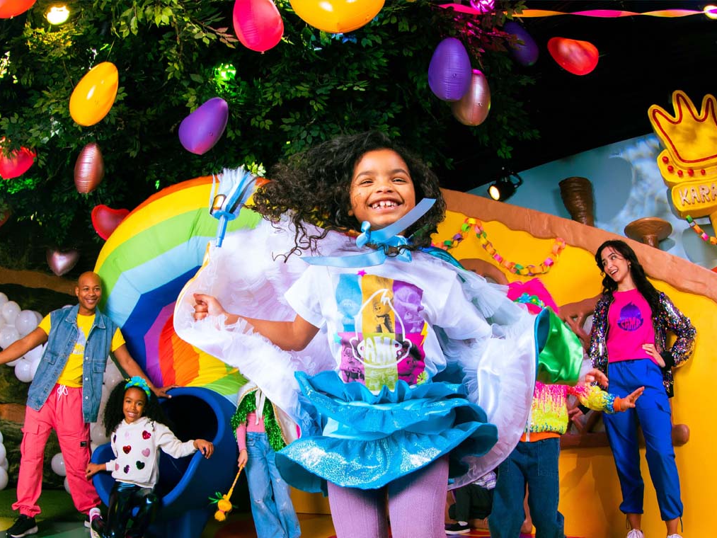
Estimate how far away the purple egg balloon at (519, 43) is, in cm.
534.4
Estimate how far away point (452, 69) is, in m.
4.641
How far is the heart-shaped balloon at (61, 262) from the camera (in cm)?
631.2
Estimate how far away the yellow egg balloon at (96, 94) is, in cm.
452.0
